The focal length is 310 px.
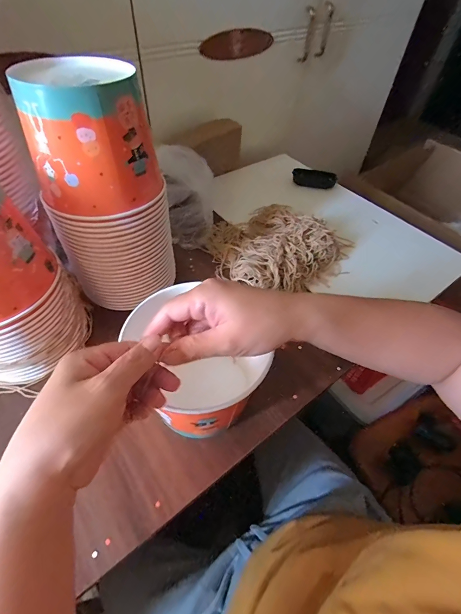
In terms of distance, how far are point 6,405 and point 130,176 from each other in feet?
1.159

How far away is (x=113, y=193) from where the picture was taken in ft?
1.241

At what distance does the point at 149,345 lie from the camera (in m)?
0.229

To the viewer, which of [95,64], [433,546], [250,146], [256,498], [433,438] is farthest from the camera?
[250,146]

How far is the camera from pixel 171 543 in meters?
0.550

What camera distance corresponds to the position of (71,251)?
460mm

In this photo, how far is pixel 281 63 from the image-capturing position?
786 mm

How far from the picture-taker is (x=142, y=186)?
392 mm

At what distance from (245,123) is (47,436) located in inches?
40.18

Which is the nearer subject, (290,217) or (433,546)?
(433,546)

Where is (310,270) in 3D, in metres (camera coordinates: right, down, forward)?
(0.148, -0.067, 0.570)

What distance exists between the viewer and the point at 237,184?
822mm

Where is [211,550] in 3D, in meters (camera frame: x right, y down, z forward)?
(-0.034, 0.444, 0.559)

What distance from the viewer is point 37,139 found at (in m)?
0.331

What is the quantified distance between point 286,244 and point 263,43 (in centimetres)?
48.3

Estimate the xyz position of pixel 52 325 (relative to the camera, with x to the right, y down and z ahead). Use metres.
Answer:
(-0.237, 0.025, 0.410)

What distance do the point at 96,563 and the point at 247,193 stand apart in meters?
0.784

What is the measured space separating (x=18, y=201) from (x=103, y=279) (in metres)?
0.156

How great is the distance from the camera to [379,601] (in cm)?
21.4

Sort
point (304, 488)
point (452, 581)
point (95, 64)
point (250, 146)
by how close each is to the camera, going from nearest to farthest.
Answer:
point (452, 581) < point (95, 64) < point (304, 488) < point (250, 146)

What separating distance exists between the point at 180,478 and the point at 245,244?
0.410 meters

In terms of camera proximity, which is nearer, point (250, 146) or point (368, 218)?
point (368, 218)
